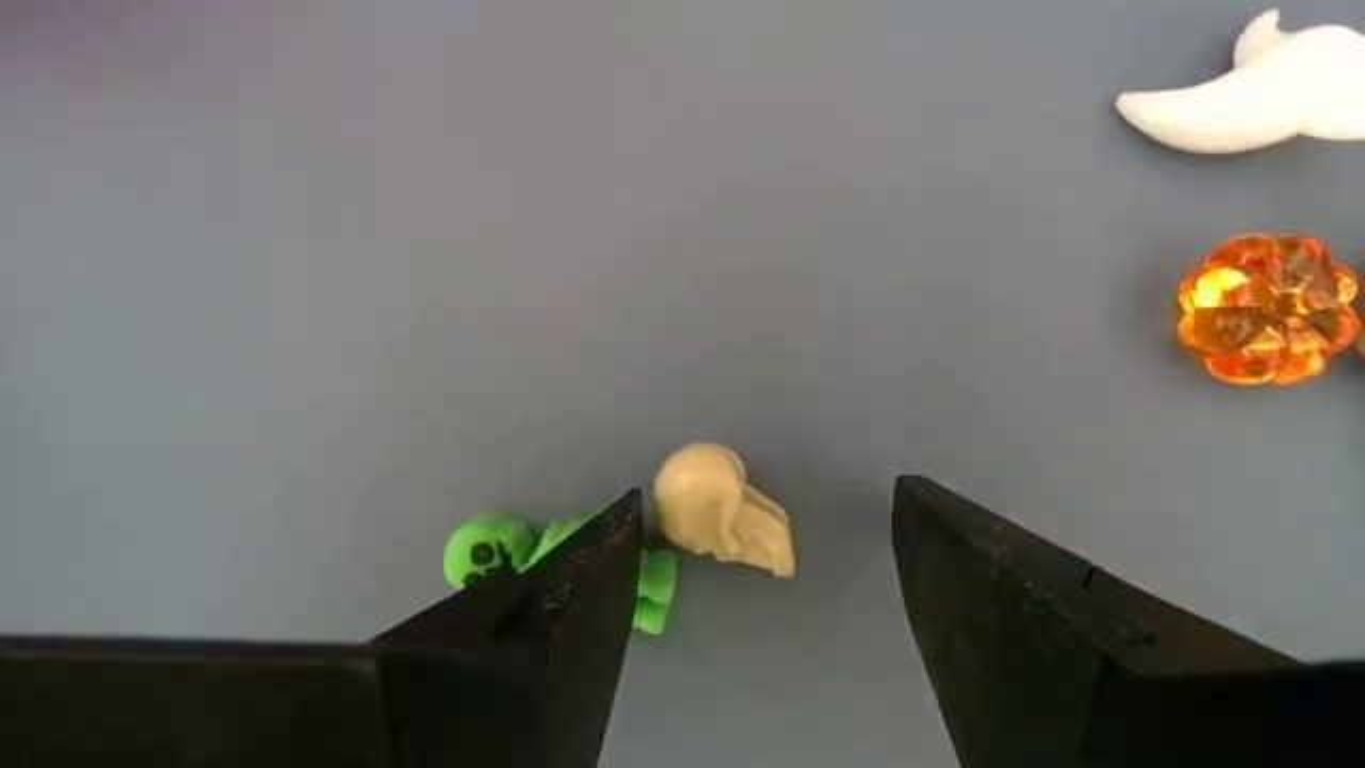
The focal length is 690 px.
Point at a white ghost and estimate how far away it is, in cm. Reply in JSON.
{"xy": [1287, 94], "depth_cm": 10.4}
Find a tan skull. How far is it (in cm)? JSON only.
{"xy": [721, 521], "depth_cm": 10.0}
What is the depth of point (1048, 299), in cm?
11.3
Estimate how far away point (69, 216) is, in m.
0.115
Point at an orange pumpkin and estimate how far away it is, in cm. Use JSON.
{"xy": [1267, 295], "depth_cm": 10.3}
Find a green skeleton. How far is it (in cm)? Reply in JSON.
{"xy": [495, 542], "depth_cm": 10.2}
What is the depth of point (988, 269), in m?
0.113
